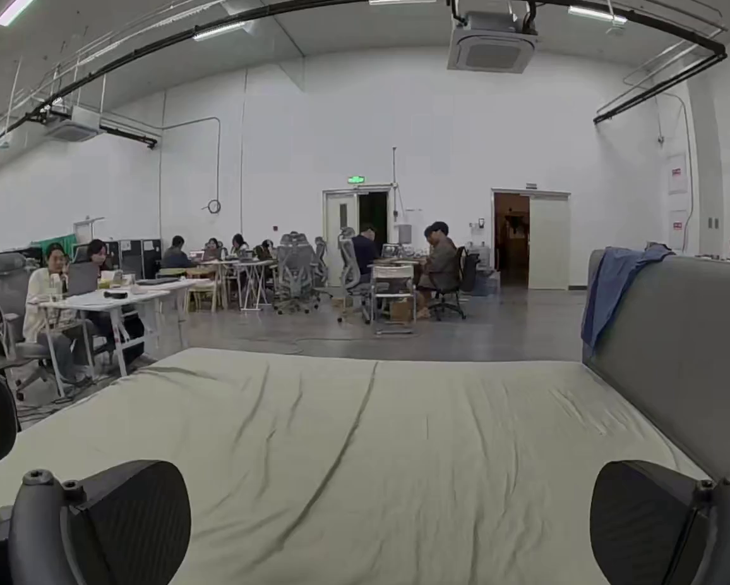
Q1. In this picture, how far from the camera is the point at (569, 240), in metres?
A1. 6.743 m

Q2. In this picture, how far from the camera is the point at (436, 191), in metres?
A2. 7.100 m

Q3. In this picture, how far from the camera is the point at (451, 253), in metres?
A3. 4.469 m

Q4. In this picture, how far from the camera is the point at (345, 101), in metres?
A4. 7.120 m

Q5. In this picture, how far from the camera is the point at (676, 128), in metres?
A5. 5.188 m

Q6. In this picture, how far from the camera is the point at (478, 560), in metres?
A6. 0.490 m

